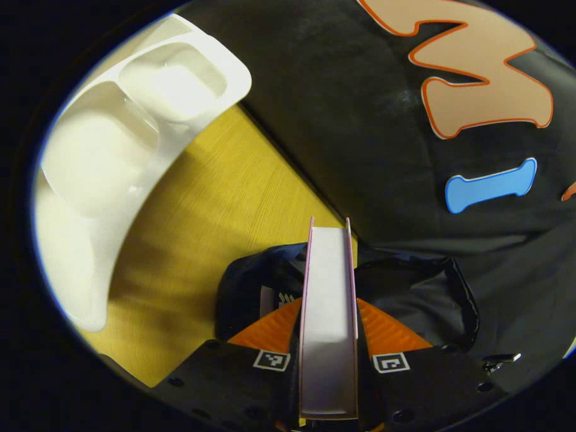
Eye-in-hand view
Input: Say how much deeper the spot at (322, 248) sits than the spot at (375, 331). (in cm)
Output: 6.0cm
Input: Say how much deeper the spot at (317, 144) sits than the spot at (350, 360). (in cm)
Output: 27.8cm
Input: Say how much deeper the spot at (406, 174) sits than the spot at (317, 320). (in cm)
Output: 25.0cm
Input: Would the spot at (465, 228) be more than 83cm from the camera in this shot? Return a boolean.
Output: false
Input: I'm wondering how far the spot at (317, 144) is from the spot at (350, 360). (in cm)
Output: 36.6cm
